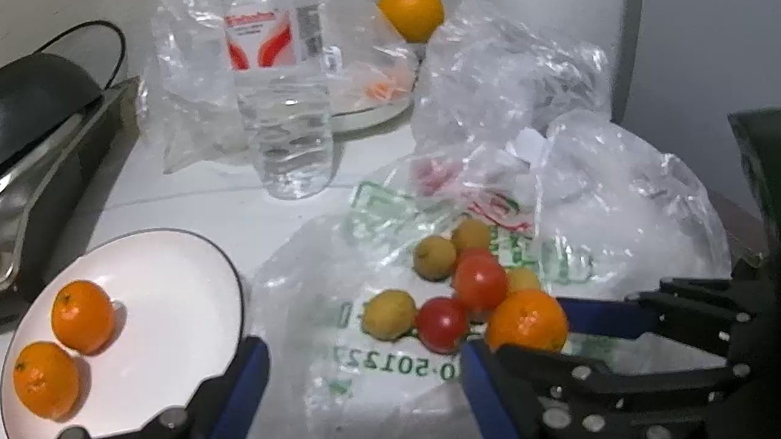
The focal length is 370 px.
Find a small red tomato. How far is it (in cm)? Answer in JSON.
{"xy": [442, 321], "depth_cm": 17.2}
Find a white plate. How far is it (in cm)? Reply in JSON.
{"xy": [176, 288], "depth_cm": 21.1}
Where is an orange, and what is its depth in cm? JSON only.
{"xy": [82, 313], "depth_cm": 16.4}
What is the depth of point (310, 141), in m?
0.267
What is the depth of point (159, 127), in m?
0.313
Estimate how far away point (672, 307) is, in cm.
12.2
